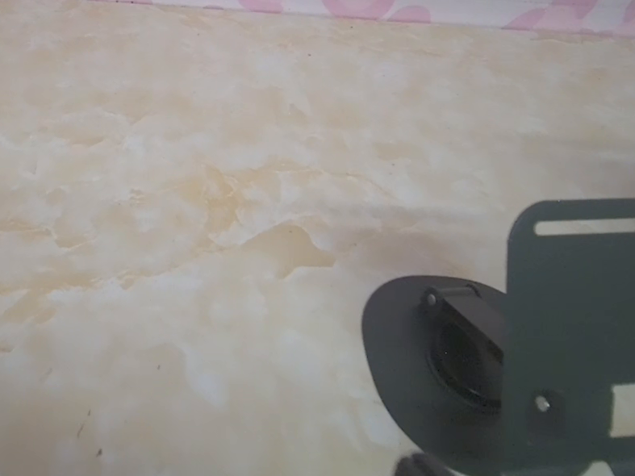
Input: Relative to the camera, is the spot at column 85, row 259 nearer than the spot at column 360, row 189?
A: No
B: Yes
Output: B
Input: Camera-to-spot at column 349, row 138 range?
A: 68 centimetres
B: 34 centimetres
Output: B
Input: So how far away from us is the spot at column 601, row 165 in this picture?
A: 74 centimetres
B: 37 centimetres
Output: B
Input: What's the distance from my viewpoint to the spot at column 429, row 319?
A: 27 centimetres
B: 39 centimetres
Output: A
